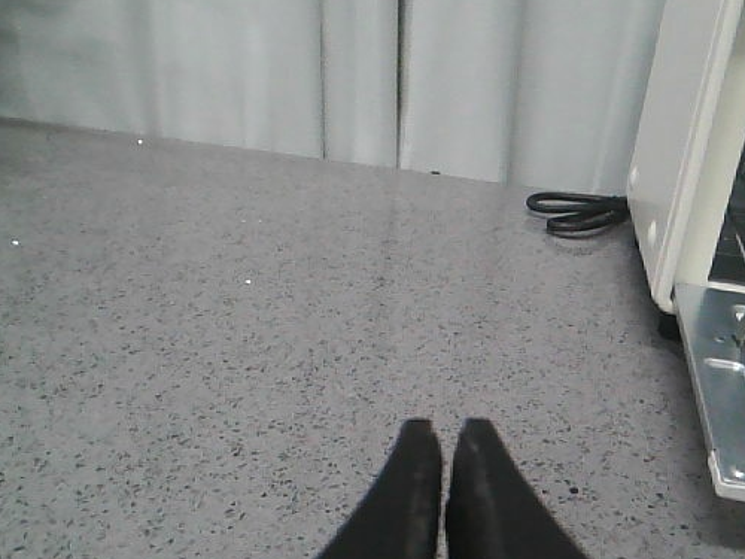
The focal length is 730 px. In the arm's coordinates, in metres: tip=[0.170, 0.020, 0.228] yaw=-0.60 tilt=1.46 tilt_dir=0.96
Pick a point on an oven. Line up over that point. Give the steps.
Oven: pixel (704, 131)
Going straight down, the gripper lands: below the image
Gap right in the image ~ 0.130 m
Gap up in the image ~ 0.266 m
Image right, in the arm's axes = (cos(yaw), sin(yaw)) = (cos(-0.60), sin(-0.60)) = (0.825, -0.565)
Image up, in the arm's axes = (-sin(yaw), cos(yaw)) = (0.565, 0.825)
Move = gap right * image right + gap up * image up = 0.130 * (0.825, -0.565) + 0.266 * (0.565, 0.825) = (0.258, 0.146) m
New position = tip + move = (0.170, 0.020) + (0.258, 0.146) = (0.428, 0.166) m
Distance to move = sqrt(0.258**2 + 0.146**2) = 0.296 m
Lined up before the move (within 0.02 m)? 0.296 >= 0.02, so no
